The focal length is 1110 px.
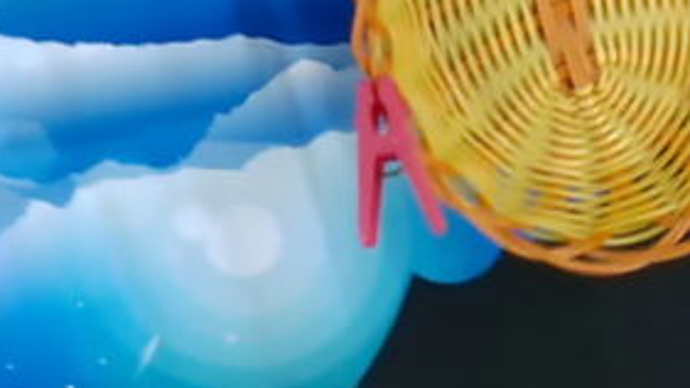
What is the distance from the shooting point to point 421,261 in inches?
17.27

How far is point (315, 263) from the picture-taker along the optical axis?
0.433m

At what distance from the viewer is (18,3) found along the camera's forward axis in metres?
0.386

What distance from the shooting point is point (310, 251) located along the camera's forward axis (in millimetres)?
431

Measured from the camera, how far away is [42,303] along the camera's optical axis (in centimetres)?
42.4

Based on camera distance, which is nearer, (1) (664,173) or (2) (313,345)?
(1) (664,173)

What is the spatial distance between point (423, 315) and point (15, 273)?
0.161 m

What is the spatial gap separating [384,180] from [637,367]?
0.434 feet

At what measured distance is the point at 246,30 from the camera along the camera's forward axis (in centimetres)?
40.0

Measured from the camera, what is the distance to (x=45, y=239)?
41.6cm

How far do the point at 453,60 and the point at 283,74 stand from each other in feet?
0.201

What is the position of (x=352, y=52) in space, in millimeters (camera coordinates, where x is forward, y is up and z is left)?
(408, 52, -3)

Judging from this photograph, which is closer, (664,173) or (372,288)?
(664,173)

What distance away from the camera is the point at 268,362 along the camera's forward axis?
1.457 ft

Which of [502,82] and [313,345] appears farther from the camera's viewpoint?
[313,345]

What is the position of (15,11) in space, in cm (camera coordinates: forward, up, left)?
(38.7, 6.6, 11.8)

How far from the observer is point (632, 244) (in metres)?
0.405

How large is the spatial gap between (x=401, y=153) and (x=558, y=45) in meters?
0.077

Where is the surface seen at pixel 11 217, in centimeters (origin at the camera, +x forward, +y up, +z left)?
(41.1, -0.9, 12.6)

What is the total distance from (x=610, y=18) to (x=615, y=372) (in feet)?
0.486

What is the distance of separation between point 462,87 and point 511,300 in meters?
0.095
